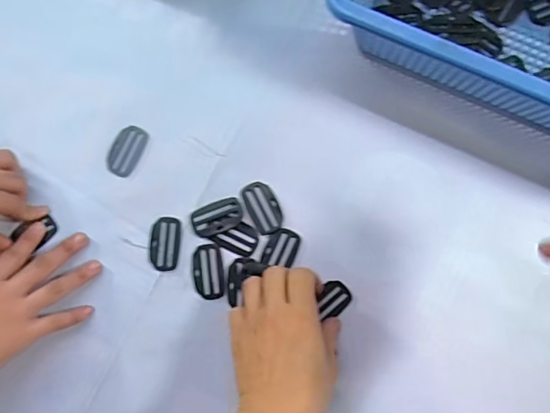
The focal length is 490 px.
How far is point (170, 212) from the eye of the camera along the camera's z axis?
0.428m

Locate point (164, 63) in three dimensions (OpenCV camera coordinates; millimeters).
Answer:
(-102, -132, 445)

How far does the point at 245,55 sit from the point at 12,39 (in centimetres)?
22.5

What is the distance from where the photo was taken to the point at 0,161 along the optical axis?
41.4 cm

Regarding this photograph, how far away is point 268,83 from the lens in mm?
433

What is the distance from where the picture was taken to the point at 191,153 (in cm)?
43.3

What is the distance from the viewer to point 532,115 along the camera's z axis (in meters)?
0.407

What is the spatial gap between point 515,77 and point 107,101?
0.334 m

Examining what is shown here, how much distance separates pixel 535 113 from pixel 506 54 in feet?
0.198

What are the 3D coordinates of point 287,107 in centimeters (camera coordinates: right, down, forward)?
(1.1, -8.7, 42.8)

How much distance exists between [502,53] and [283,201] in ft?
0.754

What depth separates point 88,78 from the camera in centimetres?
44.6

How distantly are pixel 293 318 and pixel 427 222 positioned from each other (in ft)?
0.490

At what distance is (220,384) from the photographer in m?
0.401

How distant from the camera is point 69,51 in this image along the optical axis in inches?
17.69

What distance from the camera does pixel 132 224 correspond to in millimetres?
428

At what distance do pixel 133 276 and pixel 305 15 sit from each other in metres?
0.276

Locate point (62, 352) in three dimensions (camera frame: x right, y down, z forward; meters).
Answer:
(-0.185, 0.126, 0.418)
